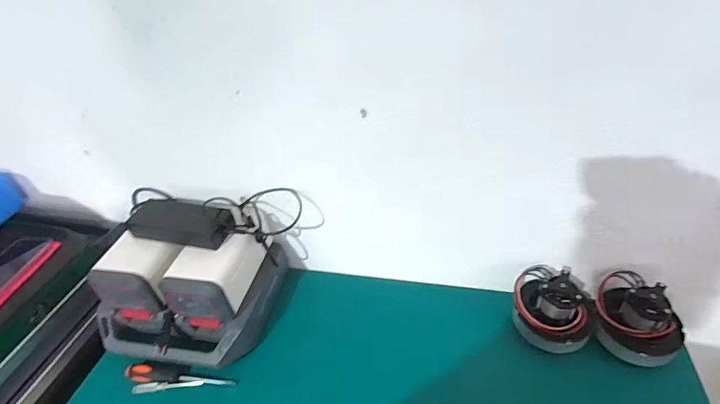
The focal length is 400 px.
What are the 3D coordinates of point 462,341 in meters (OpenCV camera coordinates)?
(0.186, 0.253, 0.708)

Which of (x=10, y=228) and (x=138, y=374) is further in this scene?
(x=10, y=228)

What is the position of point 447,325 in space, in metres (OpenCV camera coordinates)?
(0.161, 0.225, 0.718)

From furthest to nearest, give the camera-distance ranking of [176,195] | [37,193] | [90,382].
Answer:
1. [37,193]
2. [176,195]
3. [90,382]

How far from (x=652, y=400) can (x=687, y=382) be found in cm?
6.3

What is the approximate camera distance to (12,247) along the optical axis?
0.821 m

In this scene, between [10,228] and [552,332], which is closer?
[552,332]

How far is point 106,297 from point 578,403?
0.808 m

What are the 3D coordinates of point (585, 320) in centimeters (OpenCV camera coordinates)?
(36.4, 19.1, 62.4)

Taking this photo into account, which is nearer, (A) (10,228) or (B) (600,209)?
(B) (600,209)

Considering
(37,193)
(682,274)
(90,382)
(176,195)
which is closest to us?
(682,274)

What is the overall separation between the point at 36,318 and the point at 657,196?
102.2cm

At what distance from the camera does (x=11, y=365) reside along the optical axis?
2.184 feet

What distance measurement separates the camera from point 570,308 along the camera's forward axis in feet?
2.076

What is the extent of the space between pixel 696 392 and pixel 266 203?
0.762 metres

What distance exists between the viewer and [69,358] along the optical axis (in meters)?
0.770

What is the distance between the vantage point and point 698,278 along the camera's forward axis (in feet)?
2.023

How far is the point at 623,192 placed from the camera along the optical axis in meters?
0.604

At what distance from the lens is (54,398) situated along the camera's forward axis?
0.742m

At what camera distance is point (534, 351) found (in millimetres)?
687

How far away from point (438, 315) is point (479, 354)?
0.316 feet

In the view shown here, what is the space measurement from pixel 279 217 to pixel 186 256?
0.579ft

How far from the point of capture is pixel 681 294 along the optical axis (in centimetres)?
63.6
